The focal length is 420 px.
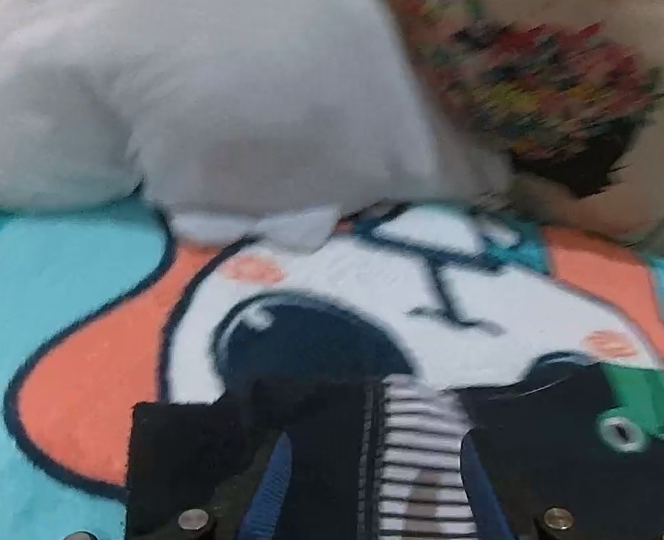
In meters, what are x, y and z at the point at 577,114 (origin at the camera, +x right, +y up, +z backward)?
(0.157, 0.110, -0.226)

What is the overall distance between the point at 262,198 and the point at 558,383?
0.199m

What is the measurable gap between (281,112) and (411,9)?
4.40 inches

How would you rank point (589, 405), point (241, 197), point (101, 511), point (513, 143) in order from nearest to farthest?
point (101, 511)
point (589, 405)
point (241, 197)
point (513, 143)

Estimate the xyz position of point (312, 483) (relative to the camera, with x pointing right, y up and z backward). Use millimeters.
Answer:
(-9, -77, -136)

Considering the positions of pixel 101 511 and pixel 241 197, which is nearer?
pixel 101 511

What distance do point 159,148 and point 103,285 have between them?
0.082 meters

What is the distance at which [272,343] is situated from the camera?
0.660 ft

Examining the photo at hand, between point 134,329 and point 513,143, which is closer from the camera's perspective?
point 134,329

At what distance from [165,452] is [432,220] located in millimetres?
233

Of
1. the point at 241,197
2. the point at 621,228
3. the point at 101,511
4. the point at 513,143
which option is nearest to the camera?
the point at 101,511

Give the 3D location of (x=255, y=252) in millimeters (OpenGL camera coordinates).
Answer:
(-47, 11, -249)

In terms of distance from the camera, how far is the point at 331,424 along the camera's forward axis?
15.4 cm

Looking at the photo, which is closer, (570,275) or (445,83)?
(445,83)

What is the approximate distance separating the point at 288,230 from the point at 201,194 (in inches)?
2.30

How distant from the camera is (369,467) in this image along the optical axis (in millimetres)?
141

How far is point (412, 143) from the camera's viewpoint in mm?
256

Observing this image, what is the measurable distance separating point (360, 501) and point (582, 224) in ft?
1.047

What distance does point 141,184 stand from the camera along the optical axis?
26.4 centimetres

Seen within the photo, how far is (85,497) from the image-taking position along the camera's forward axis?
0.411ft

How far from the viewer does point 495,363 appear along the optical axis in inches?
8.29

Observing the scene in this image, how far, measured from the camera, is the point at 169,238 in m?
0.249

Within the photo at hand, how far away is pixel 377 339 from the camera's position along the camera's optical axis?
213 mm
